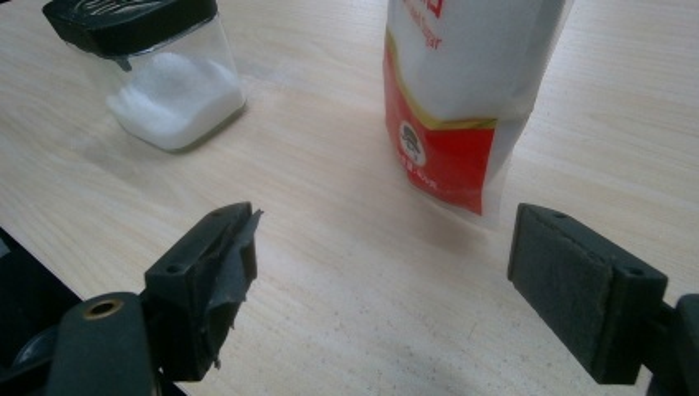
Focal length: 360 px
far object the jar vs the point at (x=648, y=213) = The jar
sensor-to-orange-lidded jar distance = Not in the image
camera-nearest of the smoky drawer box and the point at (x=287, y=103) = No smoky drawer box visible
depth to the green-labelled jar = Not visible
